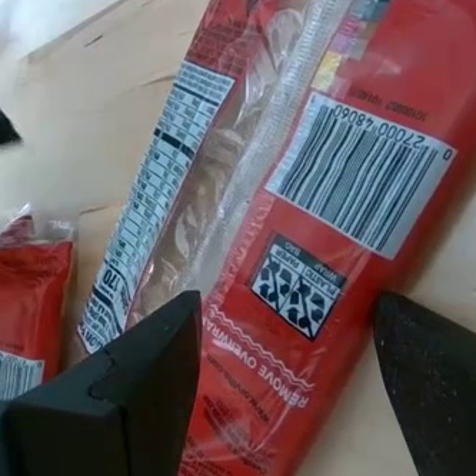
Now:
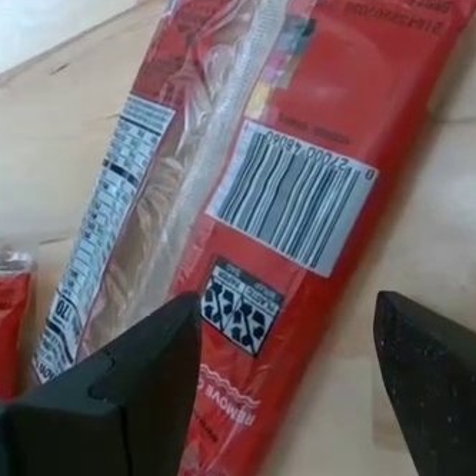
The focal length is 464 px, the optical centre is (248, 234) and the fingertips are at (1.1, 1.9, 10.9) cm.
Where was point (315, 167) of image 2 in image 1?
[387, 145]
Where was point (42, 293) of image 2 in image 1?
[85, 262]
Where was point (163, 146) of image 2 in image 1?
[221, 117]
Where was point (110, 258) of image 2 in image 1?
[162, 229]
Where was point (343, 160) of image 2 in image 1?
[419, 138]
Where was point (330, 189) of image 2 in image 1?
[403, 168]
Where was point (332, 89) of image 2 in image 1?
[411, 60]
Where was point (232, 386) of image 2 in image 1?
[286, 368]
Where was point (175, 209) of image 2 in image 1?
[232, 183]
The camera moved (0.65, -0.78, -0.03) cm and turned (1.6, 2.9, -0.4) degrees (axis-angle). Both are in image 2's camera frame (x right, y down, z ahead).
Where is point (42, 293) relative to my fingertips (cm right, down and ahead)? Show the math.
Match in image 1: (85, 262)
Lens distortion: small
Corrected for the turn = (85, 262) rotated by (-1.6, -2.9, 0.4) degrees = (58, 274)
Shift in y = 274 − 293 = -19 px
Pixels from centre = 274 − 234 = 40 px
Depth = (focal length × move down − pixels from centre × move ahead) / shift = (464 × (-0.78) − 40 × (-0.03)) / (-19) = (-361.92 − (-1.2)) / (-19) = -360.72 / (-19) = 19.0 cm
Right of the camera = (x − centre x) × depth / focal length = (42 − 248) × 19.0 / 464 = -8.4 cm
Down from the camera = (y − centre y) × depth / focal length = (293 − 234) × 19.0 / 464 = 2.4 cm
From the fingertips = (right, down, depth) − fingertips = (-8.4, 2.4, 19.0) − (1.1, 1.9, 10.9) = (-9.5, 0.5, 8.1) cm
Would closing now pinch that exact spot? no
